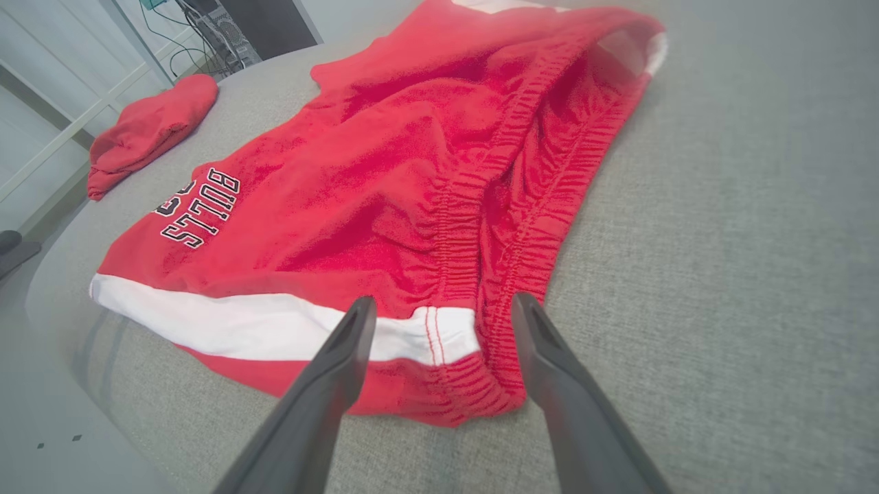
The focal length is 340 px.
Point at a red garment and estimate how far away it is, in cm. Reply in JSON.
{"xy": [160, 119], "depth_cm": 37.3}
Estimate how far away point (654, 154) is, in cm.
14.7
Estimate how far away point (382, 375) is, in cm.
12.3
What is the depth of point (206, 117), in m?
0.404
